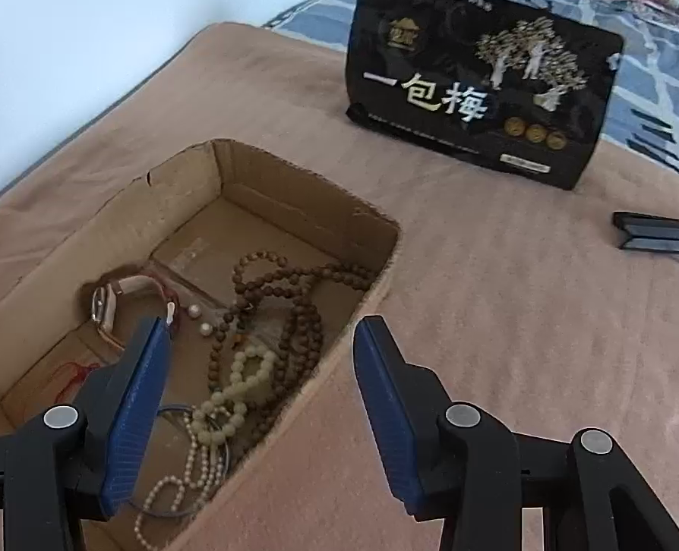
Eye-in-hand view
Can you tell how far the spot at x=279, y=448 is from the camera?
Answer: 0.260 m
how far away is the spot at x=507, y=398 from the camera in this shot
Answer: 0.282 m
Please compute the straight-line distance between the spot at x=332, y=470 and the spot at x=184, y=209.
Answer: 0.216 m
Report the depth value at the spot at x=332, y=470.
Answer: 0.254 m
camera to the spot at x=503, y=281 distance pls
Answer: 0.336 m
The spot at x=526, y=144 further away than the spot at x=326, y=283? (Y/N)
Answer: Y
